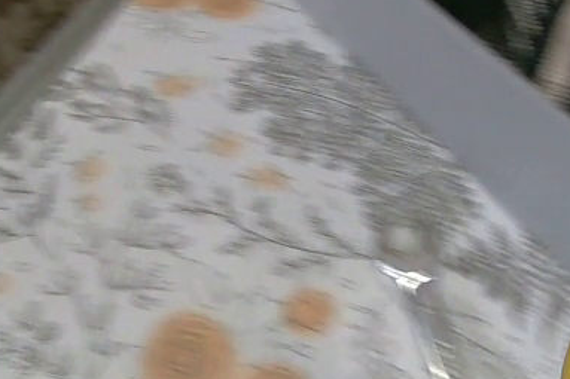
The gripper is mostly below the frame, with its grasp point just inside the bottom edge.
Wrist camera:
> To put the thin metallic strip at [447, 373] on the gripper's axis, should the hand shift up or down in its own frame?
In the gripper's own frame, pointing straight at the thin metallic strip at [447, 373] requires the gripper to move down.
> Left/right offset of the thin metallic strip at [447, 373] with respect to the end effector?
Measured sideways from the fingers, the position of the thin metallic strip at [447, 373] is 7.5 centimetres right.
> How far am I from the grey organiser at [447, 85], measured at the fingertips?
Measured at the fingertips, my distance to the grey organiser at [447, 85] is 18.6 centimetres.
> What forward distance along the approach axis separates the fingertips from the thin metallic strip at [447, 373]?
For the fingertips to be even with the thin metallic strip at [447, 373], the arm must advance 10.4 centimetres.
